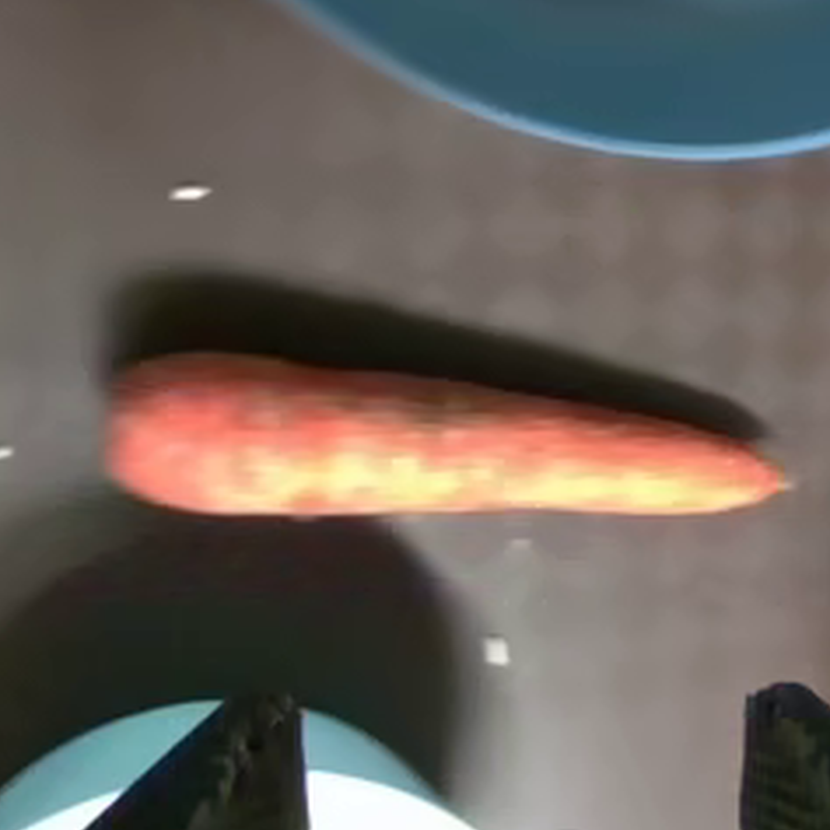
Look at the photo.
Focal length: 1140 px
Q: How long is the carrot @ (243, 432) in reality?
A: That's around 11.1 centimetres.
